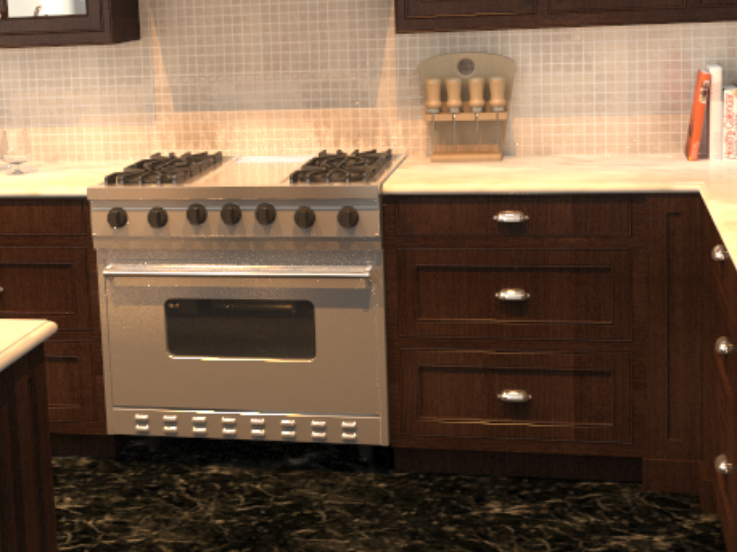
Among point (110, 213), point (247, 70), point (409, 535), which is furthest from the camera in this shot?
point (247, 70)

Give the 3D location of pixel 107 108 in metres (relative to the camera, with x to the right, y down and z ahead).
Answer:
(-0.93, -0.59, 4.96)

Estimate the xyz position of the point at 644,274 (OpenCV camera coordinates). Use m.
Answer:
(0.78, -0.01, 4.21)

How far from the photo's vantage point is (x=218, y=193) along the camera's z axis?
4266 mm

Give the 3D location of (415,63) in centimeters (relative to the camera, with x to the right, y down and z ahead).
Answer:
(16, -71, 477)

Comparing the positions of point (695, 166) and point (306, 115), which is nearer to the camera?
point (695, 166)

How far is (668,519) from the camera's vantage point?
162 inches

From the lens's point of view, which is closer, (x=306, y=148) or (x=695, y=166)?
(x=695, y=166)

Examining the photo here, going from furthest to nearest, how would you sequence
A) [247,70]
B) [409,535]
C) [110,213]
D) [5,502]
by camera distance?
1. [247,70]
2. [110,213]
3. [409,535]
4. [5,502]

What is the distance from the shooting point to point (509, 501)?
14.0ft

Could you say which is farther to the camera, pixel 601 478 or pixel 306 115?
pixel 306 115

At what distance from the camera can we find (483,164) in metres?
4.59

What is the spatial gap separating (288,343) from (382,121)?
0.89 m

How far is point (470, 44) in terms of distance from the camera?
4735 millimetres

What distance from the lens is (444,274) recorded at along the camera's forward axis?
4.31 metres

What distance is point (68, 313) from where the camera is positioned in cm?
451

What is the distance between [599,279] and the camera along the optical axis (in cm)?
424

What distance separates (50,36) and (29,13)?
0.35 feet

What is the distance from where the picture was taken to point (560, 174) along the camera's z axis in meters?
4.34

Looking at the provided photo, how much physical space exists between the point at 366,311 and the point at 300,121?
859 millimetres

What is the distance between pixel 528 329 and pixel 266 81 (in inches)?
50.7

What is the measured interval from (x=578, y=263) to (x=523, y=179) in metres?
0.29

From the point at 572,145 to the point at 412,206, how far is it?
29.9 inches
